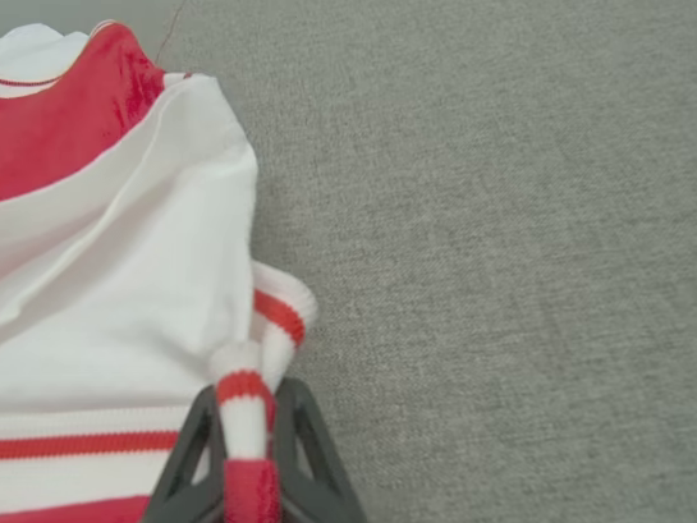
Of the spot at pixel 157,39 and the spot at pixel 62,174, which sits deeper in the scene? the spot at pixel 157,39
Please estimate how far the spot at pixel 151,317 lies from the spot at pixel 72,145. Measure in centimetres. approximately 9.7cm
For this photo, is the spot at pixel 335,326 or the spot at pixel 516,151 closer to the camera? the spot at pixel 335,326
Say whether the spot at pixel 151,317 is located less than 6cm from the camera that shot this. nope
How far is the spot at pixel 72,145 from where the picture was taken, in centimetres? approximately 19.8cm
